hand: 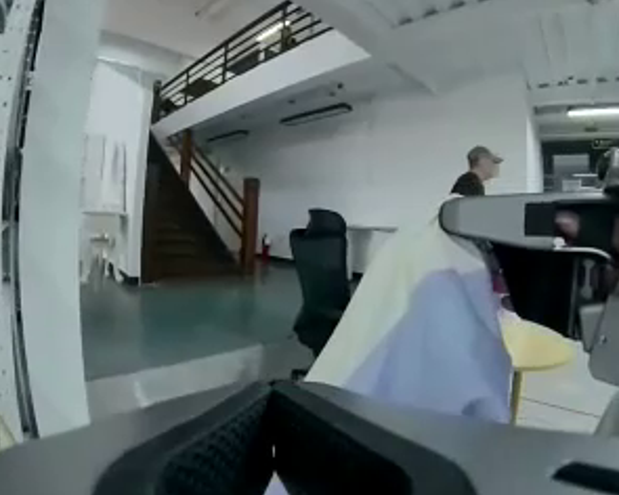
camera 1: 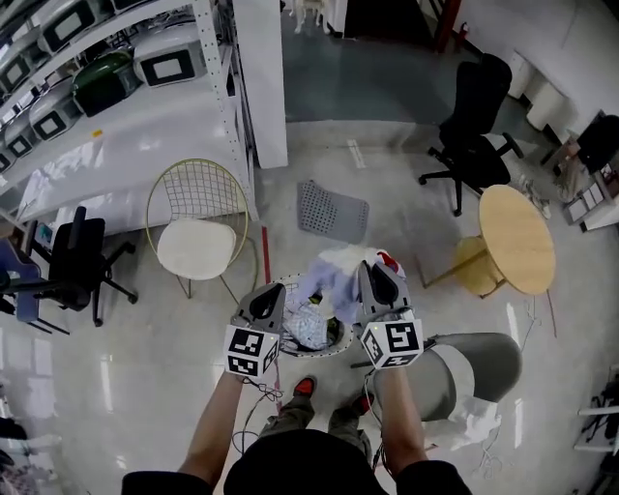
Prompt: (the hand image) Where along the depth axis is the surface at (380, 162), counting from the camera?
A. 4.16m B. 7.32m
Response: A.

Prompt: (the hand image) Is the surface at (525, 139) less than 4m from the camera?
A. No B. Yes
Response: B.

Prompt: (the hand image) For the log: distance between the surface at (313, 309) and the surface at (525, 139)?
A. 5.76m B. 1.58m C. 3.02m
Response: C.

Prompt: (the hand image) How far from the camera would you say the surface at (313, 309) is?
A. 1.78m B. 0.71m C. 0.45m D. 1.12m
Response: A.

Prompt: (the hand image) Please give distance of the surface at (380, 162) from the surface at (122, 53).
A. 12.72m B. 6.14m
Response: B.

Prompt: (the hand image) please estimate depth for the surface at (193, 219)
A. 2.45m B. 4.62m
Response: B.

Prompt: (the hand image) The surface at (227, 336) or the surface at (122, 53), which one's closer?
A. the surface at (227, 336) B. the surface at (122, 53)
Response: A.

